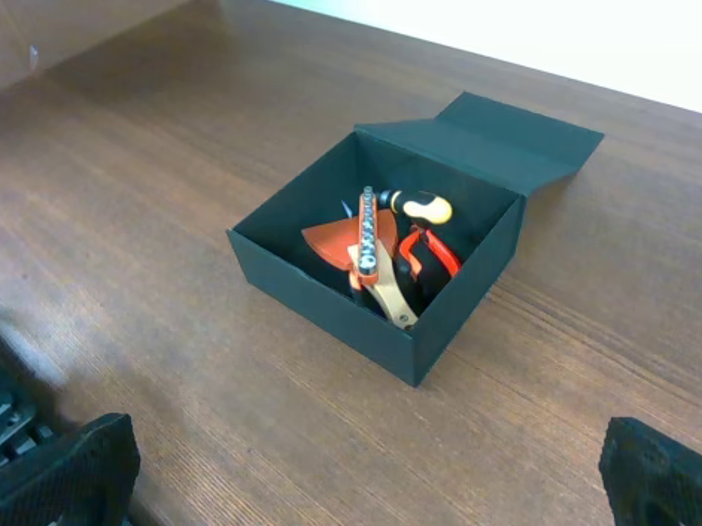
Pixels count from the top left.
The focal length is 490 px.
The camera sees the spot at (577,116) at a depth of 62.8 centimeters.
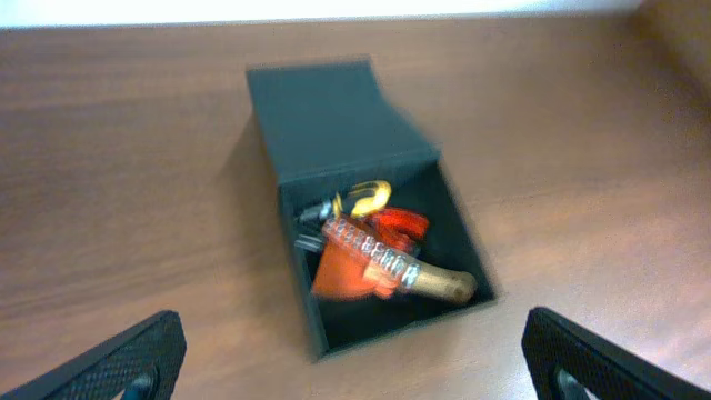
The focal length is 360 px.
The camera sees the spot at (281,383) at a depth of 37.5 centimeters.
